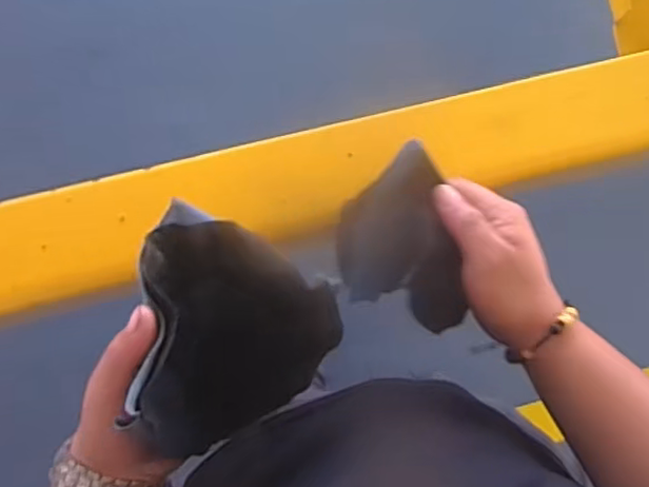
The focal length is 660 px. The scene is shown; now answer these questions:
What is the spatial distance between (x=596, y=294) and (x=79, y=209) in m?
1.533

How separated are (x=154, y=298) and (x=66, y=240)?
6.78 inches

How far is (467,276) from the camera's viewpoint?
0.431 metres

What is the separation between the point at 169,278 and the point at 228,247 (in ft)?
0.126

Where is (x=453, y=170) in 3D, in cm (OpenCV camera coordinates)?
(10.6, -5.9, 52.8)

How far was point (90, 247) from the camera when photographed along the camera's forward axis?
52.5 cm

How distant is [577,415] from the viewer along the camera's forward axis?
1.393ft

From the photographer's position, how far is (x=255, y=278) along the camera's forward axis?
42.2 centimetres

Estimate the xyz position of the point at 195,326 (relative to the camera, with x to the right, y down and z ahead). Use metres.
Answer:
(-0.077, 0.051, 0.424)

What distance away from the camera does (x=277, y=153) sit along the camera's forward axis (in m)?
0.525

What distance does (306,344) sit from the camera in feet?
1.462

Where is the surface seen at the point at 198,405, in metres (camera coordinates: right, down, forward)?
(-0.079, 0.105, 0.445)

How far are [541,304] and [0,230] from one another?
386 mm

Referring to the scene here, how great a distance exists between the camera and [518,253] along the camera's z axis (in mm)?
421

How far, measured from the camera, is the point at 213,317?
0.425m

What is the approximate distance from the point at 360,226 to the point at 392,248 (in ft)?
0.092

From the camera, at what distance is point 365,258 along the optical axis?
46.5 cm

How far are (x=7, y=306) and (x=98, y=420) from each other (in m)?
0.180
